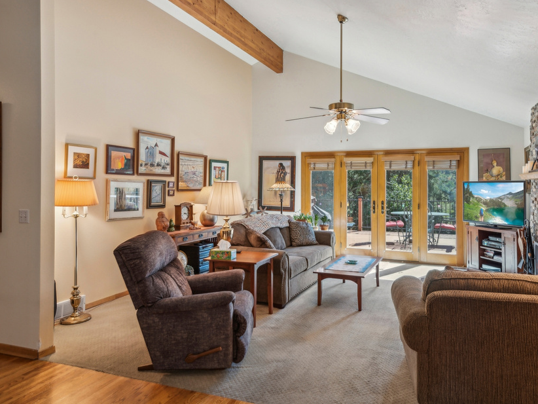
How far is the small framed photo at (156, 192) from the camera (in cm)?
510.2
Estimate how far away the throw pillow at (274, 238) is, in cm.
514.5
